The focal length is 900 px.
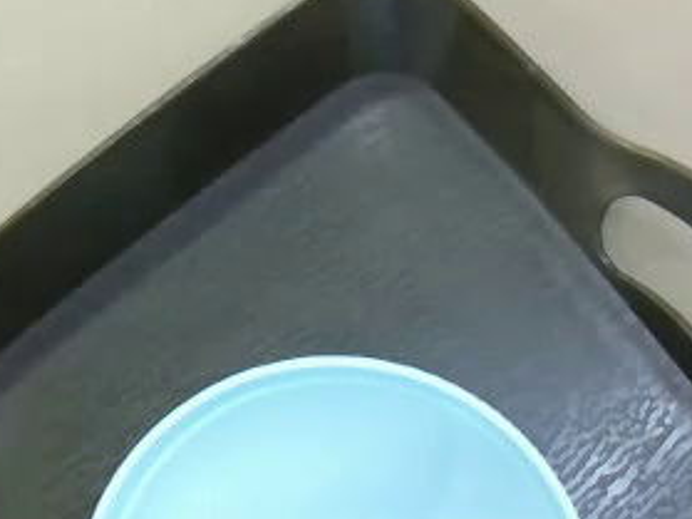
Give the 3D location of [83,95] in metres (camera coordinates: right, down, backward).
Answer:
(-0.086, -0.056, -0.288)

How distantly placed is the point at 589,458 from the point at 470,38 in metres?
0.12

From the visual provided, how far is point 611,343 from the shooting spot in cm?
24.2

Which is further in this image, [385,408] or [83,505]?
[83,505]

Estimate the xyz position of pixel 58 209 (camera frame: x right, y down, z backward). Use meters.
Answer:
(-0.082, -0.015, -0.250)

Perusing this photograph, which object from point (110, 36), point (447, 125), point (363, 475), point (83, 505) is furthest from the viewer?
point (110, 36)

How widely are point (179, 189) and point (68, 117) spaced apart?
53mm

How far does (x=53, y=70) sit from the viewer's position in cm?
29.3

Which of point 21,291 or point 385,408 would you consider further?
point 21,291

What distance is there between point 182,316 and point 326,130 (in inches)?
2.76

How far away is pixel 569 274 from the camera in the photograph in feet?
0.82

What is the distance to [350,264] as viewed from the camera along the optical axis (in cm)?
25.7

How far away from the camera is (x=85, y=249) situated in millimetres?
260

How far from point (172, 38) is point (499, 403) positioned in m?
0.16

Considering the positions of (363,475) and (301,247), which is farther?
(301,247)

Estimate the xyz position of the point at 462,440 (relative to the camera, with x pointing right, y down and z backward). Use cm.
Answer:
(2.5, 3.7, -18.5)

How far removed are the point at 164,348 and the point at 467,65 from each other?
0.12 meters

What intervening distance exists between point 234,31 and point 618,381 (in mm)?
162

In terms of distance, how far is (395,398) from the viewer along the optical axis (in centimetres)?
18.9

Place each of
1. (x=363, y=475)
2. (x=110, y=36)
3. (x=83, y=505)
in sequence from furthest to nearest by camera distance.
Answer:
(x=110, y=36)
(x=83, y=505)
(x=363, y=475)

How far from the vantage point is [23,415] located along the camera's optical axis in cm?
25.3

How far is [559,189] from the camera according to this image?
251 millimetres

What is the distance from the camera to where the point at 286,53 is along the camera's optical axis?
0.26 metres
